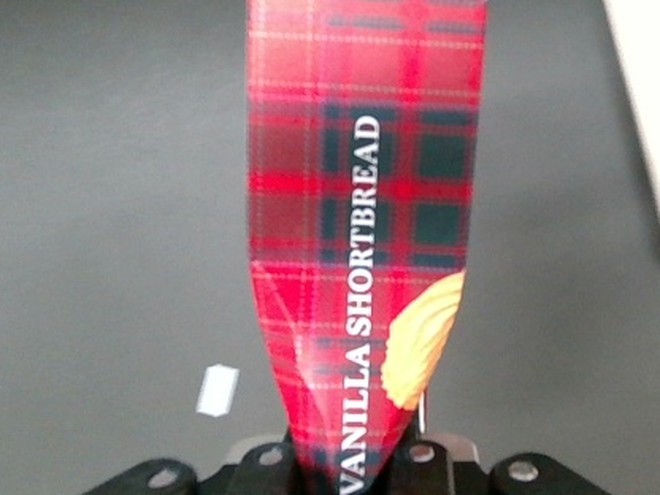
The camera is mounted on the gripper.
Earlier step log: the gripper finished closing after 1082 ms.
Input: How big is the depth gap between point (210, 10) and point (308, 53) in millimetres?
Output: 327 millimeters
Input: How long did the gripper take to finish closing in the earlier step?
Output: 1082 ms
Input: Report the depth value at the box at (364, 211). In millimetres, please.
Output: 109 millimeters
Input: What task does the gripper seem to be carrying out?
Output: Holding or picking up a package
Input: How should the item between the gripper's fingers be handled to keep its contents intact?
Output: Grip it gently, because the contents could crumble if squeezed hard.
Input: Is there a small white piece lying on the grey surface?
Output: Yes, a small white piece is lying on the grey surface.
